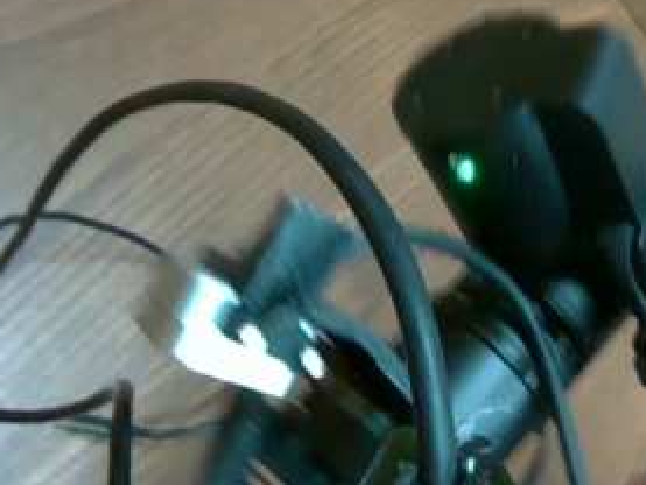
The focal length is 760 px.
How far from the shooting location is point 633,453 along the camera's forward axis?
0.646m

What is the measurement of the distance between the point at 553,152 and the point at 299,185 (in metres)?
0.382

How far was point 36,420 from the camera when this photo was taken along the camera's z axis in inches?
18.19

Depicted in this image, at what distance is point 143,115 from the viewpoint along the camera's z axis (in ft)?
1.800

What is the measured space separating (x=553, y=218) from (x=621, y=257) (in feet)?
0.079

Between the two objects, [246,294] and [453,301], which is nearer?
[246,294]

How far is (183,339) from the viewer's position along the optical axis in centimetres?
20.4

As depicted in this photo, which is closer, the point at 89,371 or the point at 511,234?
the point at 511,234

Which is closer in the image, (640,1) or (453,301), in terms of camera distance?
(453,301)

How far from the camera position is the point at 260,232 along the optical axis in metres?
0.559

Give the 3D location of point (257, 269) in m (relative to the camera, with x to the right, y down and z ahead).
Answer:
(-0.017, 0.007, 0.212)

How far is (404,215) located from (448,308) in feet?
1.206

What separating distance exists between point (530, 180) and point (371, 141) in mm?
415

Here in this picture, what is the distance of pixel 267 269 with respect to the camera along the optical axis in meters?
0.213

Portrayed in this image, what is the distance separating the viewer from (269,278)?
213 mm

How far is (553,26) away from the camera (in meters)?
0.216

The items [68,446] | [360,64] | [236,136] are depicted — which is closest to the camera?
[68,446]

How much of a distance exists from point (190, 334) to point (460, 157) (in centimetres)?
9.0

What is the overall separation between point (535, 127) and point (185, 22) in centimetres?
43.2

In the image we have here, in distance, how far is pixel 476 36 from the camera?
235mm

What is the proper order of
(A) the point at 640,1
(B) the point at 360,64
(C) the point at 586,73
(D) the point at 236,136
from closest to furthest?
(C) the point at 586,73
(D) the point at 236,136
(B) the point at 360,64
(A) the point at 640,1

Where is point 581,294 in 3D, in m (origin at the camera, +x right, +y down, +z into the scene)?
(0.088, 0.018, 0.249)

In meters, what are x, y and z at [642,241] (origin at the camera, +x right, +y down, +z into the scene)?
(0.098, 0.000, 0.220)
